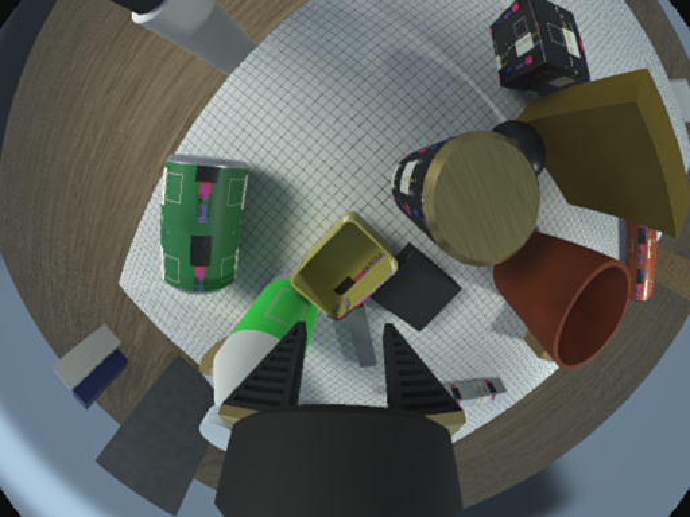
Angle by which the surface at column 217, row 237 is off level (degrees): 56°
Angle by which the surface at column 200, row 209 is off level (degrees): 31°
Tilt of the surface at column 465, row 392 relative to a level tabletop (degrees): 88°
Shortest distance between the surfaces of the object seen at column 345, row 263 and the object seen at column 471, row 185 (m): 0.029 m
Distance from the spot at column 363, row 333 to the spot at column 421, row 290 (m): 0.079 m
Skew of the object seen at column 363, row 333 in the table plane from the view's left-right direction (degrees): 77°
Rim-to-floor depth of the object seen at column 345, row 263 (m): 0.046 m
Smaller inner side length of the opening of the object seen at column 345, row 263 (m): 0.052 m
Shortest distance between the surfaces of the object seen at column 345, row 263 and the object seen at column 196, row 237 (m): 0.055 m
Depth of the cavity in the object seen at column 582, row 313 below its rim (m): 0.114 m
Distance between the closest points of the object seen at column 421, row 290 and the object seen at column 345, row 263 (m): 0.007 m
